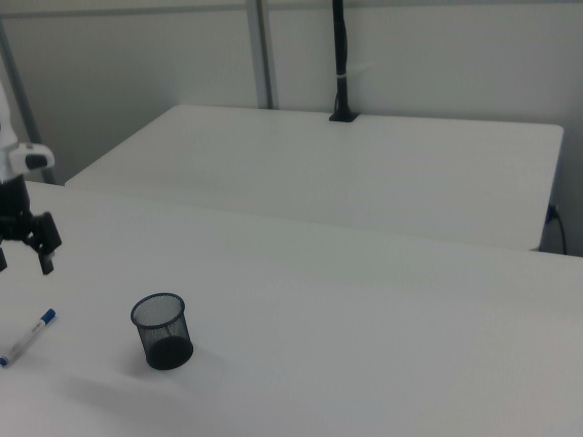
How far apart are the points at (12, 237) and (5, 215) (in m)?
0.053
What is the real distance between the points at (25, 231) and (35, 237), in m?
0.019
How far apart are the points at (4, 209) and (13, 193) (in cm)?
2.8
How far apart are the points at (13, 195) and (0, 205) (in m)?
0.024
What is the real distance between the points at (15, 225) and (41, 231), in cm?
4.7
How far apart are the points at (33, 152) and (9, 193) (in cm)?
7.3
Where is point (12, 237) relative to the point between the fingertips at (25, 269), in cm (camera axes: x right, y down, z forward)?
-0.5, -5.5, -4.1
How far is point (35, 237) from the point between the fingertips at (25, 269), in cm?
7.5
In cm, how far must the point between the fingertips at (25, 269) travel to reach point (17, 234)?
8.0
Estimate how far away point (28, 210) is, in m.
0.996
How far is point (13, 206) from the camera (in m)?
0.971
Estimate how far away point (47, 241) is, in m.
0.993
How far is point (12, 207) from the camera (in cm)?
97.1
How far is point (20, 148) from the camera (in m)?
0.963
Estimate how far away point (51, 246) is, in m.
1.000
